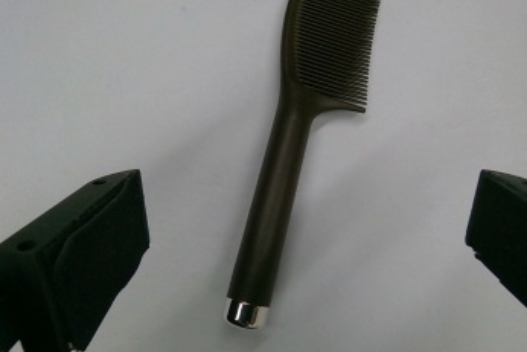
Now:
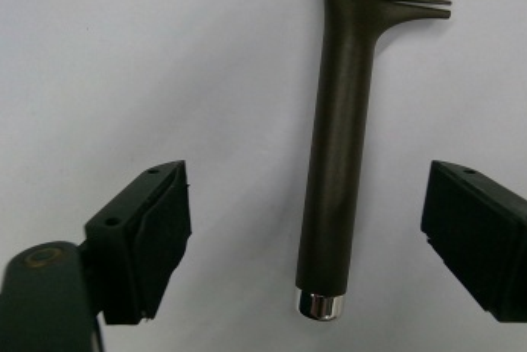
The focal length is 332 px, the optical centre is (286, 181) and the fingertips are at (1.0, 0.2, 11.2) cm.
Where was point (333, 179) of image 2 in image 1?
[271, 207]
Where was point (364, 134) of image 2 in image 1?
[298, 180]
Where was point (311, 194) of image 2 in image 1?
[251, 218]
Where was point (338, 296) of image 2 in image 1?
[264, 307]
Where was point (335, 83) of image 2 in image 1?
[280, 140]
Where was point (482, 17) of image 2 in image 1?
[388, 117]
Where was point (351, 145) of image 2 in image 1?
[287, 185]
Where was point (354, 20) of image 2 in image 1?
[299, 101]
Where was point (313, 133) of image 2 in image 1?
[259, 175]
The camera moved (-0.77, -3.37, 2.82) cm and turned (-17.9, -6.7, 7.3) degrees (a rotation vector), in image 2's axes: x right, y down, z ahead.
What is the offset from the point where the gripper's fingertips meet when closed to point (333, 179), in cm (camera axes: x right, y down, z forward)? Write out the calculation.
Match in image 1: (271, 207)
Lens distortion: small
With the camera's turn undone = (271, 207) rotated by (17.9, 6.7, -7.3) degrees = (307, 101)
Disparity in y = 101 − 179 = -78 px
Pixels from centre = 101 − 181 = -80 px
Depth = (focal length × move down − pixels from centre × move ahead) ÷ disparity = (332 × (-3.37) − (-80) × 2.82) ÷ (-78) = (-1118.84 − (-225.6)) ÷ (-78) = -893.24 ÷ (-78) = 11.5 cm
Right of the camera = (x − centre x) × depth ÷ focal length = (333 − 286) × 11.5 ÷ 332 = 1.6 cm
Down from the camera = (y − centre y) × depth ÷ focal length = (179 − 181) × 11.5 ÷ 332 = -0.1 cm
Offset = (right, down, depth) − fingertips = (1.6, -0.1, 11.5) − (1.0, 0.2, 11.2) = (0.6, -0.3, 0.3) cm
If I closed now, would that point be between the fingertips? yes
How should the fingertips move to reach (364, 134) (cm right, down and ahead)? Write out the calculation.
Match in image 1: (298, 180)
Lens distortion: small
With the camera's turn undone = (298, 180) rotated by (17.9, 6.7, -7.3) degrees = (332, 68)
Disparity in y = 68 − 134 = -66 px
Pixels from centre = 68 − 181 = -113 px
Depth = (focal length × move down − pixels from centre × move ahead) ÷ disparity = (332 × (-3.37) − (-113) × 2.82) ÷ (-66) = (-1118.84 − (-318.66)) ÷ (-66) = -800.18 ÷ (-66) = 12.1 cm
Right of the camera = (x − centre x) × depth ÷ focal length = (364 − 286) × 12.1 ÷ 332 = 2.8 cm
Down from the camera = (y − centre y) × depth ÷ focal length = (134 − 181) × 12.1 ÷ 332 = -1.7 cm
Offset = (right, down, depth) − fingertips = (2.8, -1.7, 12.1) − (1.0, 0.2, 11.2) = (1.8, -1.9, 0.9) cm
If I closed now, would that point be between the fingertips? maybe
